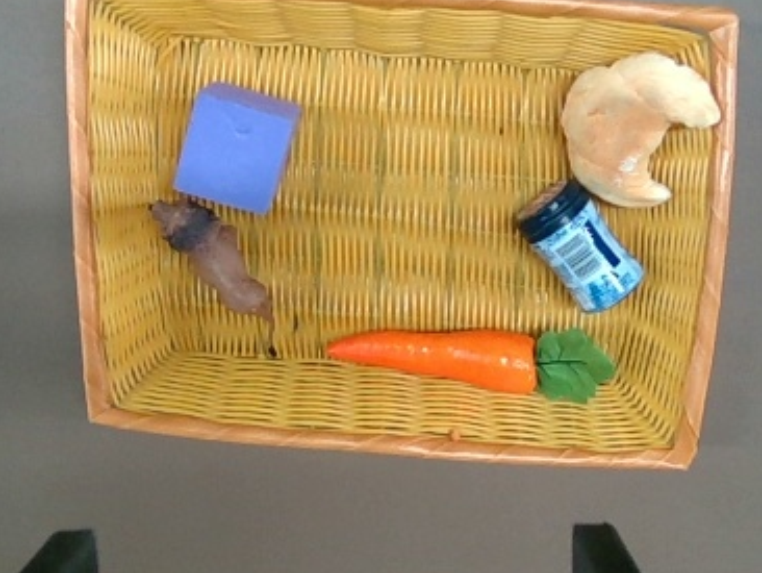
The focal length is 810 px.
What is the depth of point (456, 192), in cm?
54.1
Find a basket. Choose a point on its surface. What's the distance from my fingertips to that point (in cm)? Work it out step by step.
Where the fingertips would meet: pixel (339, 538), depth: about 16.4 cm
Basket: pixel (432, 90), depth: about 52.8 cm
Ahead = object depth - fingertip depth = 52.8 - 16.4 = 36.4 cm
Right of the fingertips: about 3.7 cm
Down from the fingertips: about -16.1 cm
Distance = sqrt(ahead^2 + right^2 + down^2) = sqrt(36.4^2 + 3.7^2 + (-16.1)^2) = 40.0 cm
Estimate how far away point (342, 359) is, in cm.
55.8
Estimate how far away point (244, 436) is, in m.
0.51
